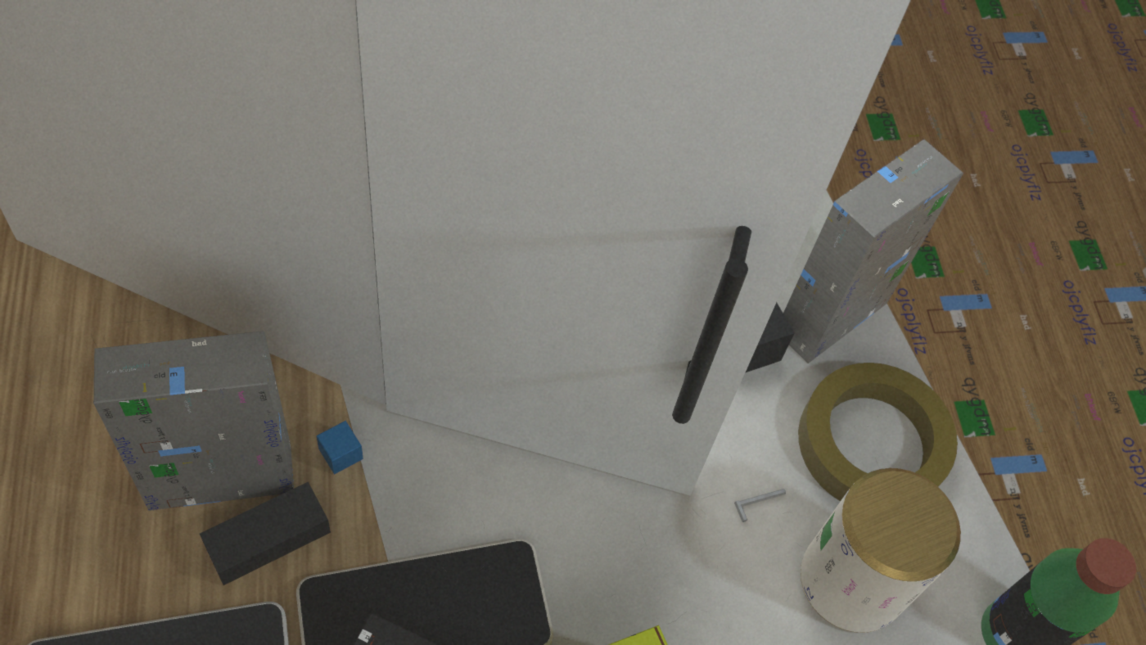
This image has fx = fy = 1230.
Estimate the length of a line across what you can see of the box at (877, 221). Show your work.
Physical span: about 18.8 cm
Endpoints: (799, 355), (926, 141)
Span in the image = sqrt((926 - 799)^2 + (355 - 141)^2) = 249 px
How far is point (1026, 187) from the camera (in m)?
2.284
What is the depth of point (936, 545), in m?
0.744
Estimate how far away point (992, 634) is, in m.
0.819
